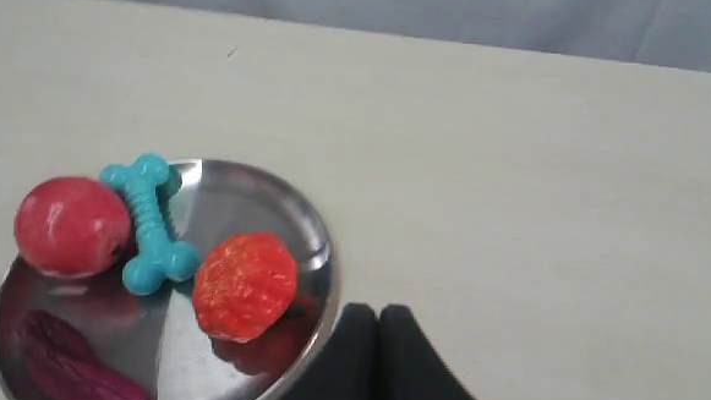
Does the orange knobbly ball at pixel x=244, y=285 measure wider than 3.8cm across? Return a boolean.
True

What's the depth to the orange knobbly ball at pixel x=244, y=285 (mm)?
412mm

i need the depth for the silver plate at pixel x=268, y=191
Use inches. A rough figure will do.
21in

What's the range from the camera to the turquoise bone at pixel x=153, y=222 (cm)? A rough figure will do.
50cm

